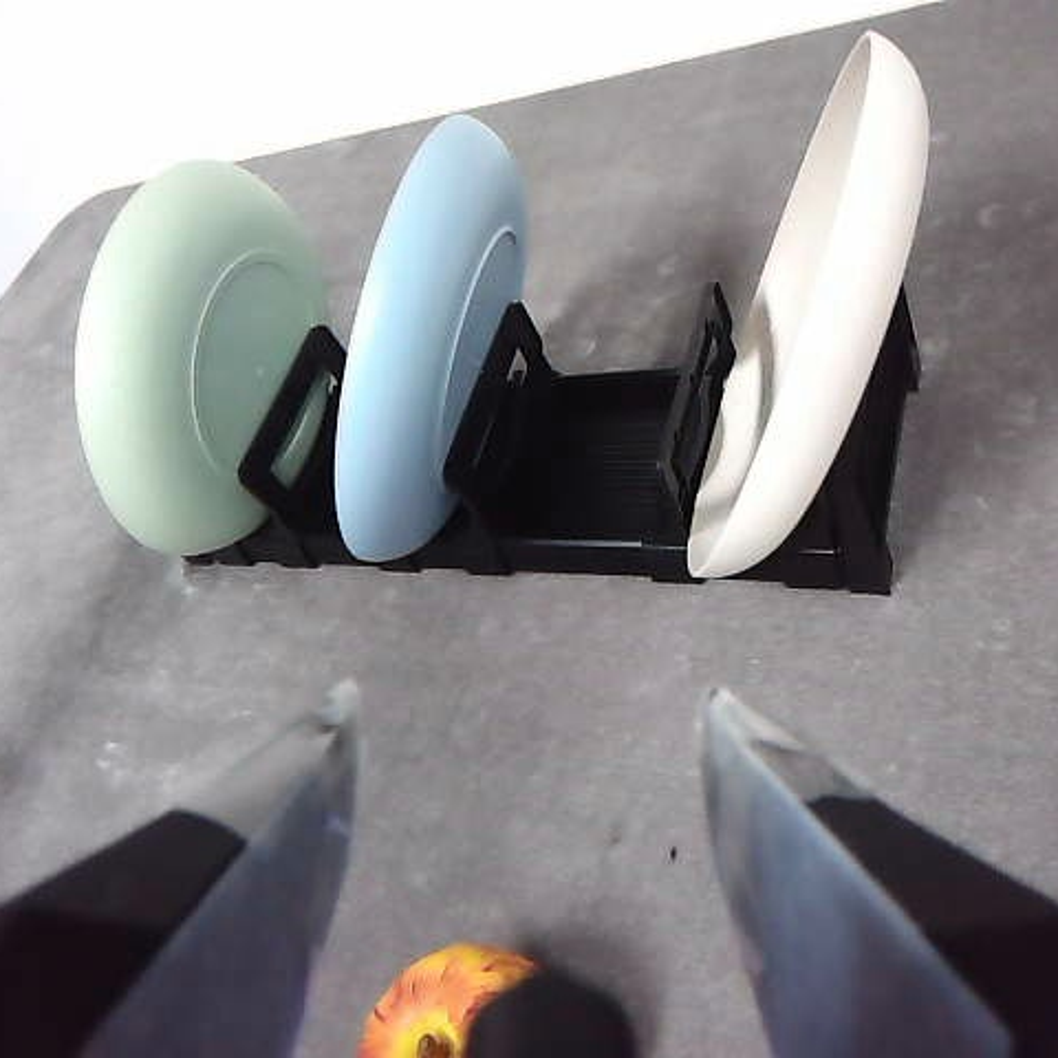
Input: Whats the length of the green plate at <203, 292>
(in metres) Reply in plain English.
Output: The maximum extent of the green plate at <203, 292> is roughly 0.184 metres.
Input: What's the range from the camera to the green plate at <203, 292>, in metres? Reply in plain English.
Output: From the lens, the green plate at <203, 292> is about 0.454 metres away.
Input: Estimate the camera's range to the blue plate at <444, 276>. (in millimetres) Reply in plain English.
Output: The depth of the blue plate at <444, 276> is 364 millimetres.
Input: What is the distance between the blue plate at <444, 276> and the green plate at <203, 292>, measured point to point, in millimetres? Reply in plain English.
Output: Straight-line distance, the blue plate at <444, 276> to the green plate at <203, 292>: 148 millimetres.
